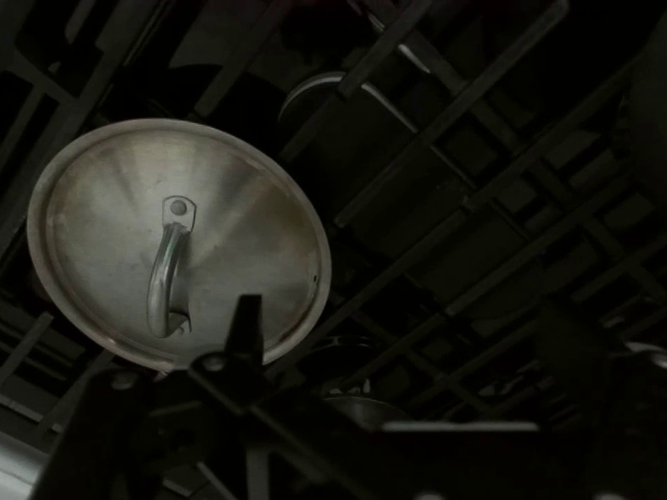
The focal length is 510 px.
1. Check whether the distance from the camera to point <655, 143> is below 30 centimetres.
yes
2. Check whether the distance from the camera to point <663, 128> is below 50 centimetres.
yes
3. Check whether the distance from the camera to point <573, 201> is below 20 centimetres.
no
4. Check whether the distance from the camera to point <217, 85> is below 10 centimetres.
no
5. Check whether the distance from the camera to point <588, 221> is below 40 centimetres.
yes
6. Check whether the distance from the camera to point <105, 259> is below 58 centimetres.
yes
